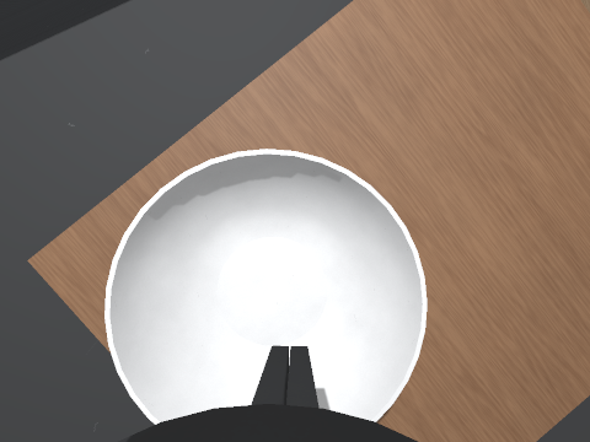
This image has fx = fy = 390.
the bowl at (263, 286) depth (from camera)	28.3 cm.
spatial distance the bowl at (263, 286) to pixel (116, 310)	9.6 cm.
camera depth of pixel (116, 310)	23.4 cm.
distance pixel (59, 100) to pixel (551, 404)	42.9 cm.
